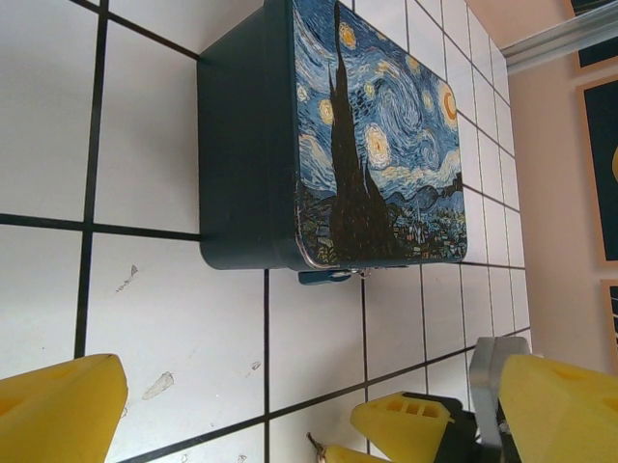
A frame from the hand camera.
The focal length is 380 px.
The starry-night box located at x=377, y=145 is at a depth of 7.7 in.
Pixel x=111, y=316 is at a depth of 6.4 in.
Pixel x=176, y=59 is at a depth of 7.8 in.
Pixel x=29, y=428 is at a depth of 2.5 in.
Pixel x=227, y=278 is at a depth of 8.2 in.
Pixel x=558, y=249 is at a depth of 26.3 in.
